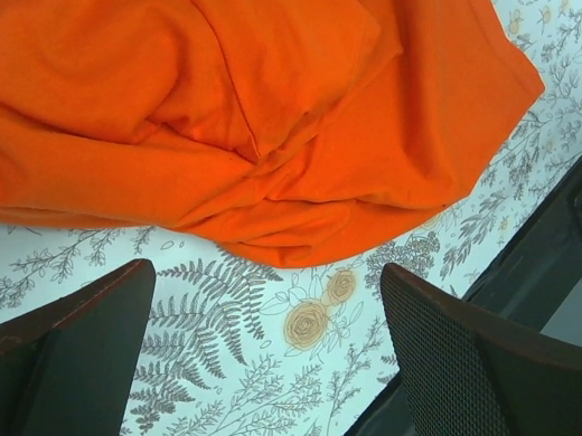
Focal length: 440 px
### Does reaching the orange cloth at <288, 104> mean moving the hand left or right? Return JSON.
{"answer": "right"}

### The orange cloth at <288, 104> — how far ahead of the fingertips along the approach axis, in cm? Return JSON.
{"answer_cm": 11.3}

